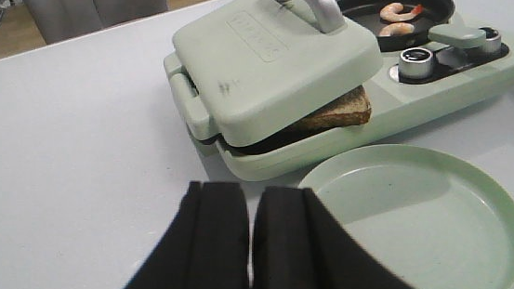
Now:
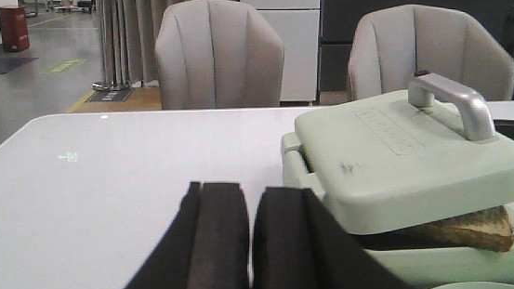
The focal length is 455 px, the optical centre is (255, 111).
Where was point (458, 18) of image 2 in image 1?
out of view
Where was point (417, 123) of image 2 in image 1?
[281, 21]
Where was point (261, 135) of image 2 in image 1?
[148, 50]
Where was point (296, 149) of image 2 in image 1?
[179, 71]
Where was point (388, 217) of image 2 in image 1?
[266, 125]
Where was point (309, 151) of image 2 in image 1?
[191, 73]
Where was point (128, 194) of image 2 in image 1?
[28, 153]
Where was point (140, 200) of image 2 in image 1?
[42, 156]
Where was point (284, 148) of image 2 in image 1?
[168, 72]
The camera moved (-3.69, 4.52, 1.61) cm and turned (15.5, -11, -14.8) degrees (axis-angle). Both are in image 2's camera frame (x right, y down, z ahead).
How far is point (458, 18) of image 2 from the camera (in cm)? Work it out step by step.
Same point in image 1: out of view, so can't triangulate
Estimated depth: about 138.6 cm
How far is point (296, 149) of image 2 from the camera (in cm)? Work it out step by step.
Same point in image 1: (179, 71)
Lens distortion: small
Without the rotation = (179, 71) rotated by (-15.5, 11, 14.8) degrees = (263, 187)
Parallax in y = 187 - 149 = 38 px
Pixels from centre = 187 - 111 = 76 px
Depth = (focal length * move down - pixels from centre * move ahead) / parallax = (455 * 4.52 - 76 * 1.61) / 38 = (2056.6 - 122.36) / 38 = 1934.24 / 38 = 50.9 cm
